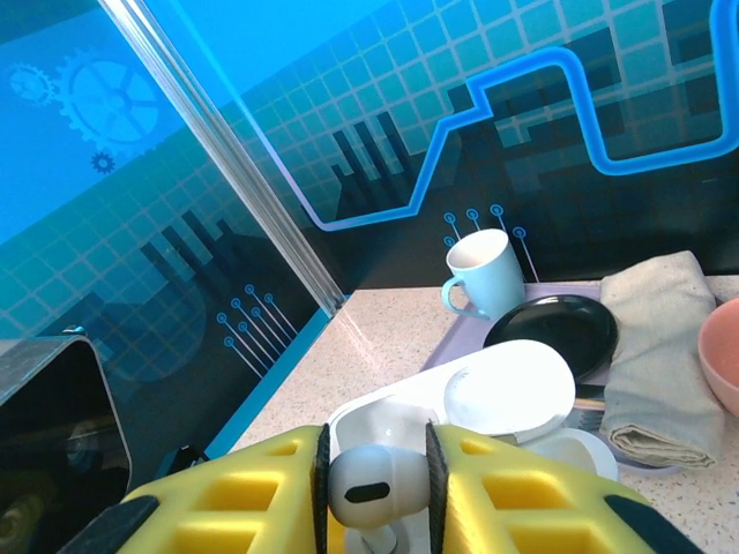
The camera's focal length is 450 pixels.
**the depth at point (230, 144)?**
30.5 in.

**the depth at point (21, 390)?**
2.9 in.

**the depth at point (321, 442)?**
3.2 in.

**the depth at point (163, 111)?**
28.2 in.

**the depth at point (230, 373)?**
30.7 in.

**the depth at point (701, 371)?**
14.8 in.

